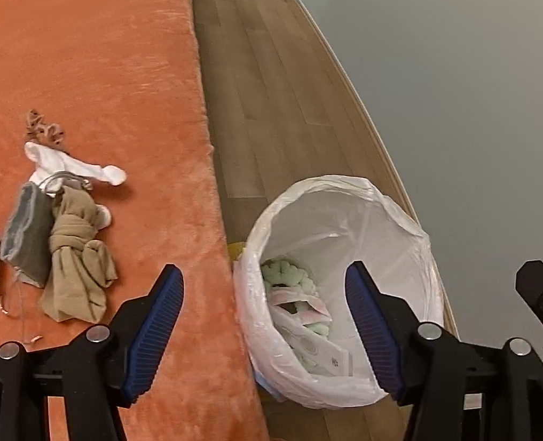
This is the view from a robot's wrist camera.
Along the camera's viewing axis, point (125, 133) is 0.336 m out.
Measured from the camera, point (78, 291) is 0.221 m away.
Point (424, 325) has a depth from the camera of 0.081 m.
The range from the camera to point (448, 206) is 0.937 m.
